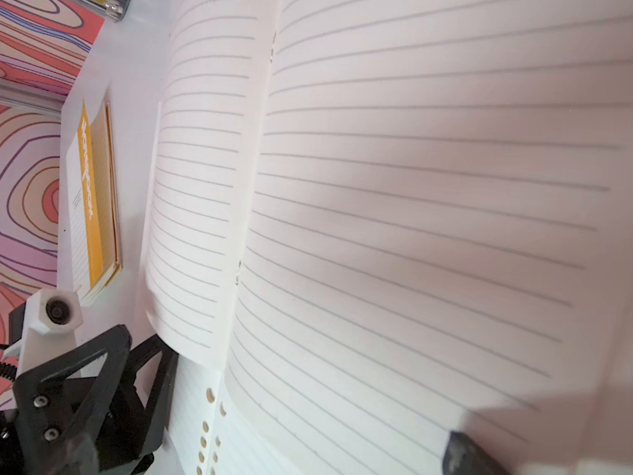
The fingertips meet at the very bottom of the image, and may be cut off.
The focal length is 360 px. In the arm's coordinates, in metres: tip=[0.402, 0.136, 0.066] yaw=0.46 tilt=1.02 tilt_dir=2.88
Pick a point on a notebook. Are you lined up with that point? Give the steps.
Notebook: pixel (433, 135)
Spot straight below the gripper: (380, 419)
Gap right in the image ≈ 0.028 m
Gap up in the image ≈ 0.084 m
Image right, in the arm's axes = (cos(yaw), sin(yaw)) = (cos(0.46), sin(0.46)) = (0.896, 0.444)
Image up, in the arm's axes = (-sin(yaw), cos(yaw)) = (-0.444, 0.896)
Move = gap right × image right + gap up × image up = 0.028 × (0.896, 0.444) + 0.084 × (-0.444, 0.896) = (-0.012, 0.088) m
New position = tip + move = (0.402, 0.136) + (-0.012, 0.088) = (0.390, 0.224) m
Length of the move = √((-0.012)² + 0.088²) = 0.089 m
Lined up (within 0.02 m)? 0.089 ≥ 0.02, so no
